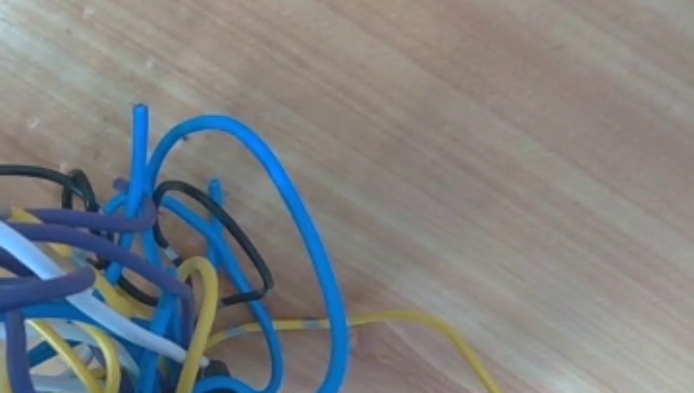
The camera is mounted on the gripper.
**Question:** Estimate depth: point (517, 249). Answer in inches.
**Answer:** 5.6 inches

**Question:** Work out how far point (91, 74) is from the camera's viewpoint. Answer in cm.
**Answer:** 12.7 centimeters

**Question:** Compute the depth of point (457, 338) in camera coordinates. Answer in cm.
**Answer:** 14.8 centimeters

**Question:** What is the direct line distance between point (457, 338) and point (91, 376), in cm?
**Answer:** 6.7 centimeters

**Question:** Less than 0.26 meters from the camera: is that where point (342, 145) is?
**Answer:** yes

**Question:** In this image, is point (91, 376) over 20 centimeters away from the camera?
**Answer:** no

